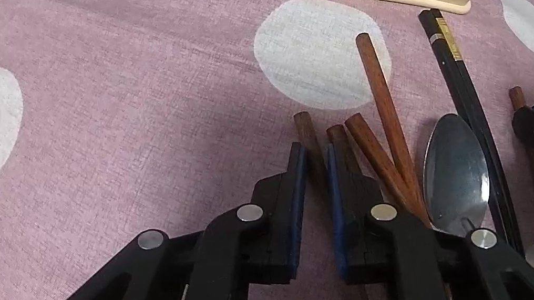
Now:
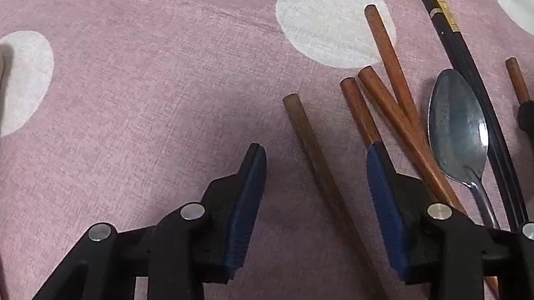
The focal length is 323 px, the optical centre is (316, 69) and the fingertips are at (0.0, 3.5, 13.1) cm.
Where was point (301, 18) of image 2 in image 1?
[283, 52]
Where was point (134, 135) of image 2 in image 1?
[103, 191]
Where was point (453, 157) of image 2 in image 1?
[450, 209]
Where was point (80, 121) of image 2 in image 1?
[50, 172]
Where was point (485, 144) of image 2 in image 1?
[486, 192]
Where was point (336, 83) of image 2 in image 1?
[321, 129]
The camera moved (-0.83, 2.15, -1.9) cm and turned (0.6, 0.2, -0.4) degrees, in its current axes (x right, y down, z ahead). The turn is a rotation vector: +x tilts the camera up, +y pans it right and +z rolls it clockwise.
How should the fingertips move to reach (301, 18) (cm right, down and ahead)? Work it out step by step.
Same point in image 1: (283, 52)
Lens distortion: small
Corrected for the turn = (283, 52) rotated by (-0.6, -0.2, 0.4) degrees = (282, 55)
Shift in y = 55 - 18 = 37 px
Pixels from centre = 55 - 69 = -14 px
Depth = (focal length * move down - pixels from centre * move ahead) / shift = (323 * 2.15 - (-14) * (-1.9)) / 37 = (694.45 - 26.6) / 37 = 667.85 / 37 = 18.1 cm
Right of the camera = (x - centre x) * depth / focal length = (301 - 316) * 18.1 / 323 = -0.8 cm
Down from the camera = (y - centre y) * depth / focal length = (18 - 69) * 18.1 / 323 = -2.9 cm
From the fingertips = (right, down, depth) - fingertips = (-0.8, -2.9, 18.1) - (0.0, 3.5, 13.1) = (-0.8, -6.4, 5.0) cm
Would closing now pinch that exact spot? no
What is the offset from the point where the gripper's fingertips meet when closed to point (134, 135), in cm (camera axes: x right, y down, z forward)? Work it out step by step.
Same point in image 1: (103, 191)
Lens distortion: too large to triangulate
Depth by eye ≈ 12.1 cm
Right of the camera ≈ -7.9 cm
Down from the camera ≈ 2.9 cm
From the fingertips = (right, down, depth) - fingertips = (-7.9, 2.9, 12.1) - (0.0, 3.5, 13.1) = (-7.9, -0.6, -1.0) cm
Would closing now pinch that exact spot? no
